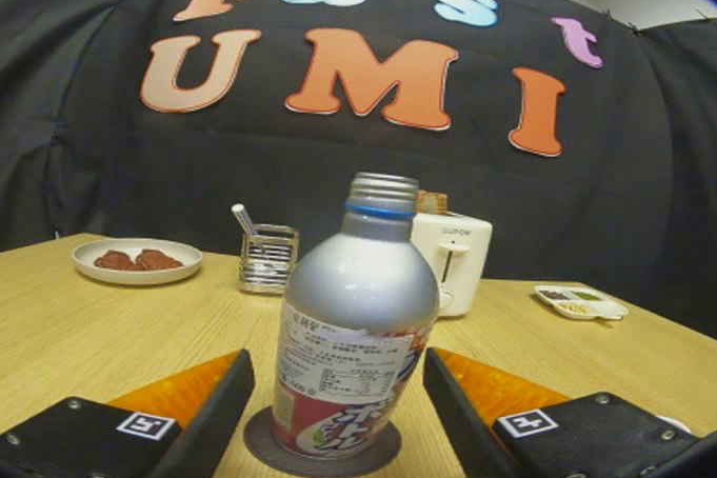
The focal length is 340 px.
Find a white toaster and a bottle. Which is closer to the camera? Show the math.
White toaster: pixel (453, 259), depth ≈ 41.6 cm
Bottle: pixel (355, 323), depth ≈ 12.9 cm
Compare the depths: 12.9 < 41.6
Answer: bottle
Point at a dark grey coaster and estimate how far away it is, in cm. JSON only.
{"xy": [277, 455], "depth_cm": 16.4}
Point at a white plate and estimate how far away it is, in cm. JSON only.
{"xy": [138, 259], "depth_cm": 47.9}
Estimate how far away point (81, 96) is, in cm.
71.4
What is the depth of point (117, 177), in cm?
79.1
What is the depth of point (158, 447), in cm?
6.5
